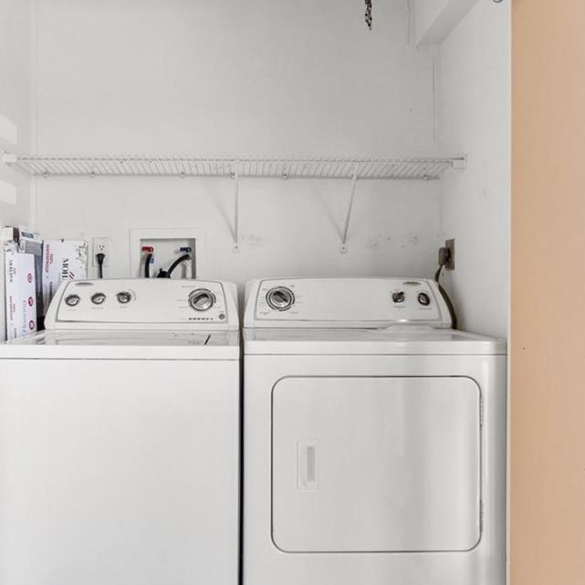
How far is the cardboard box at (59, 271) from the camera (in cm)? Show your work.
Edges: (48, 240), (48, 305)
Physical size: about 24.9 cm
Apparent size = 305 - 240 = 65 px
Focal length: about 660 px
Distance from the camera = focal length * physical size / apparent size = 660 * 24.9 / 65 = 252.8 cm
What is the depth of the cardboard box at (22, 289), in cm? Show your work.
Edges: (14, 248), (16, 339)
Physical size: about 31.6 cm
Apparent size = sqrt((16 - 14)^2 + (339 - 248)^2) = 91 px
Distance from the camera = focal length * physical size / apparent size = 660 * 31.6 / 91 = 229.2 cm
